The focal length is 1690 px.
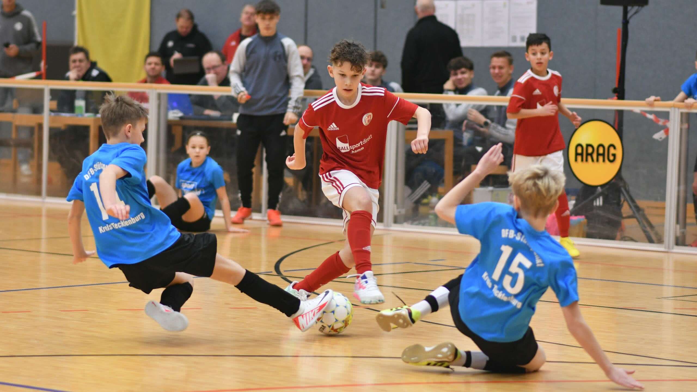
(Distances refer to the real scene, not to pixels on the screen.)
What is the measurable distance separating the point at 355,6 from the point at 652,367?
1805 cm

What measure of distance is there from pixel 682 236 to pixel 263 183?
4.63 metres

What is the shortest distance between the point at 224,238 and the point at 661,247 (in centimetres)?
377

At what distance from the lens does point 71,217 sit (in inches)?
288

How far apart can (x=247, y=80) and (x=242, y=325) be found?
835 centimetres

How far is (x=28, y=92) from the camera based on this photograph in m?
18.9

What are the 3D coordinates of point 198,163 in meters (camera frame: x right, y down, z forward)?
(-1.36, -0.30, 15.35)

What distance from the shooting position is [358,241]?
8.37 meters

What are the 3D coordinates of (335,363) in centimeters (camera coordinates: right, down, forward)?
(-5, 68, 687)

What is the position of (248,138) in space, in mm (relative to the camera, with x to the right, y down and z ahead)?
(-962, -552, 16344)

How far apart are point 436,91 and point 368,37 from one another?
6329 mm

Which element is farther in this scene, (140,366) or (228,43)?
(228,43)

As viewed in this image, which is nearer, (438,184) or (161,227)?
(161,227)

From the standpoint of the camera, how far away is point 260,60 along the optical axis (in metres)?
16.1

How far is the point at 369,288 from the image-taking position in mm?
8047

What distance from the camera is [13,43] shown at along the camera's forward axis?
76.4 ft

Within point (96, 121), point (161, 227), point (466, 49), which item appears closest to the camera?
point (161, 227)

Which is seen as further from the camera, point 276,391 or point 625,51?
point 625,51

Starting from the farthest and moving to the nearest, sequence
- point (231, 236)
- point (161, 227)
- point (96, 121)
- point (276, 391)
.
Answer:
point (96, 121) > point (231, 236) > point (161, 227) > point (276, 391)

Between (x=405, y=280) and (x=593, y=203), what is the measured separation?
14.4 ft

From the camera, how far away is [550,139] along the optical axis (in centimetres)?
1343

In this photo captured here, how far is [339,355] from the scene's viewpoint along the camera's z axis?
7.17 meters

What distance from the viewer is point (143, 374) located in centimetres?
639
